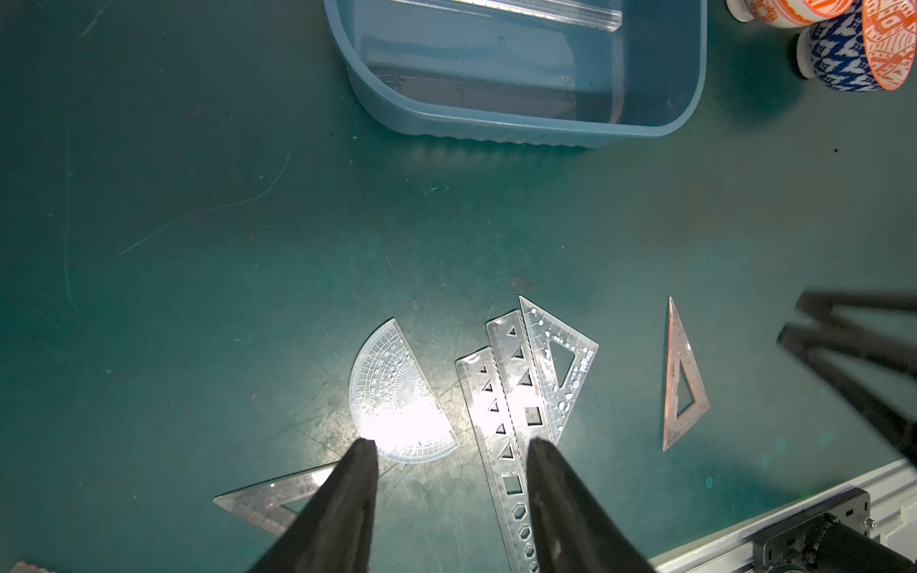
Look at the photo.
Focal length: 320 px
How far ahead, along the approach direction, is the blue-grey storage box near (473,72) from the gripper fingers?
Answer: 8.2 in
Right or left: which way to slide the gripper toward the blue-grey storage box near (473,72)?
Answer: right
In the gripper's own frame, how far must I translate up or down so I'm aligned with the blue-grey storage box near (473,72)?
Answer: 4.2 in up
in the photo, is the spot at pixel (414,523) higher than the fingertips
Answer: no
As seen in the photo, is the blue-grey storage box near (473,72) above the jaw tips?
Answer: yes
